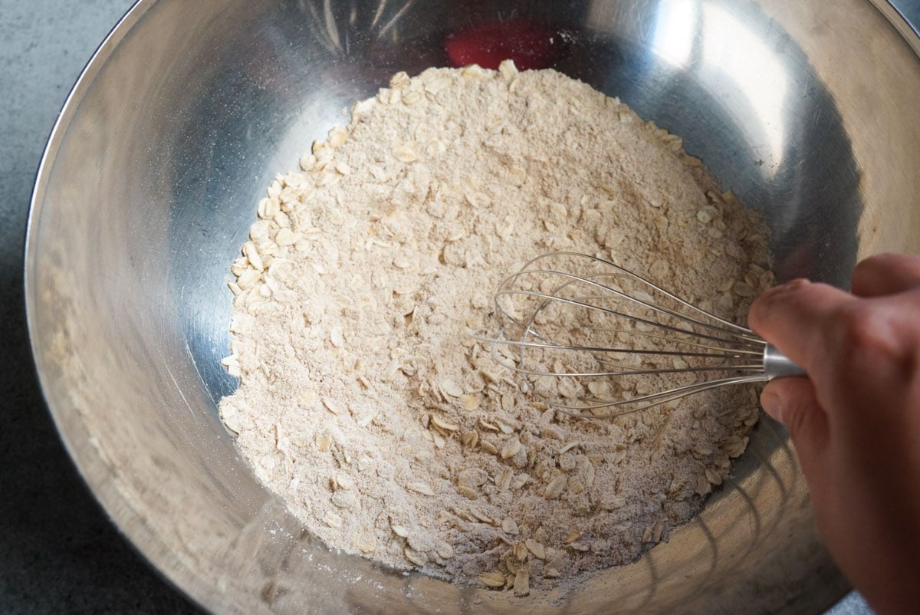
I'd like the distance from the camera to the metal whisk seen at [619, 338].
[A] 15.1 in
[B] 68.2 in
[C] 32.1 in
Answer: [A]
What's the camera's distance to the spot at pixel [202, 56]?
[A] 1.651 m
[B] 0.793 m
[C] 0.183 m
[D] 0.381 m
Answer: [D]
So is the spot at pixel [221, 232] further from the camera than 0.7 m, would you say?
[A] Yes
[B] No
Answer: [B]
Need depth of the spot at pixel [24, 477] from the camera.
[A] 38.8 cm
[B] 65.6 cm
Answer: [A]
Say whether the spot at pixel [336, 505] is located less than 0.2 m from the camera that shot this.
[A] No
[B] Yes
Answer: [A]
